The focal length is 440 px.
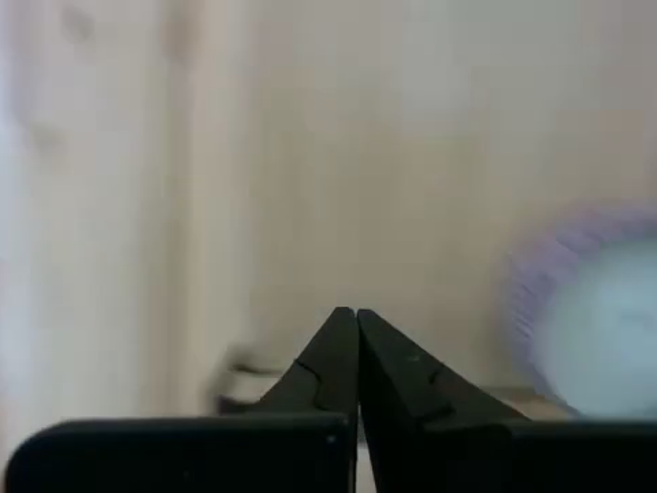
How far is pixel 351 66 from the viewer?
29.4 centimetres

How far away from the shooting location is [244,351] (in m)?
0.327

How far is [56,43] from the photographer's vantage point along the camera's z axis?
0.980 ft

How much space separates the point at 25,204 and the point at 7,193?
1.5cm

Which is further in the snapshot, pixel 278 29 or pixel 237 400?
pixel 237 400

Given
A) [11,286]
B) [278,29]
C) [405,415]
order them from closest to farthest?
1. [405,415]
2. [278,29]
3. [11,286]

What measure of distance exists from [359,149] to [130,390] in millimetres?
250

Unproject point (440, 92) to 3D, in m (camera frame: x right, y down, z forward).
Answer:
(0.073, -0.102, 0.295)

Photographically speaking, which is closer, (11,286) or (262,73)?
(262,73)

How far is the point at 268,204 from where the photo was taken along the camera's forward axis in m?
0.310

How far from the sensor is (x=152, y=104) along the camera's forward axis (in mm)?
303

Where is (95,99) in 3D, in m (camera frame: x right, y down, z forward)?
(-0.162, -0.102, 0.304)

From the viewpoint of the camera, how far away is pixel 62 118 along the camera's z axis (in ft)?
1.005

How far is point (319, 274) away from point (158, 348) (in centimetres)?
13.5

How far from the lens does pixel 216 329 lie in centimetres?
32.6

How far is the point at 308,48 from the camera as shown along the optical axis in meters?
0.294

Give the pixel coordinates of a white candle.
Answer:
(637,322)

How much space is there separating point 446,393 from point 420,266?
251 millimetres
